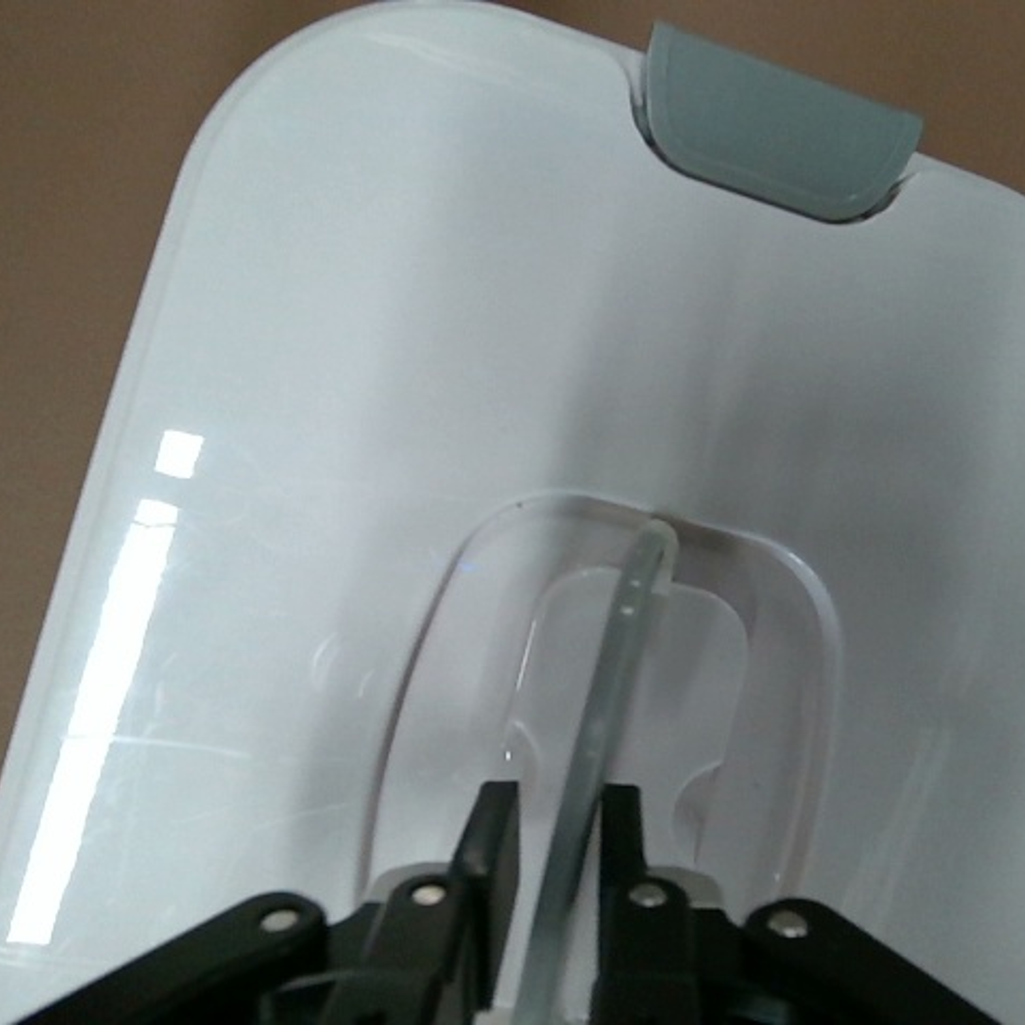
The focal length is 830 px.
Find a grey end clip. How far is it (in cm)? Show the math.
Pixel: (759, 129)
Opposite edges: (643, 87), (898, 180)
Span in pixels = √((898 - 643)² + (180 - 87)²) = 271 px
True span ≈ 7.3 cm
Depth = focal length × true span / span in pixels = 830 × 7.3 / 271 = 22.4 cm
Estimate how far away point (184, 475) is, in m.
0.189
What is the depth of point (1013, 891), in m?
0.222
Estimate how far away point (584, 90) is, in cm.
20.9
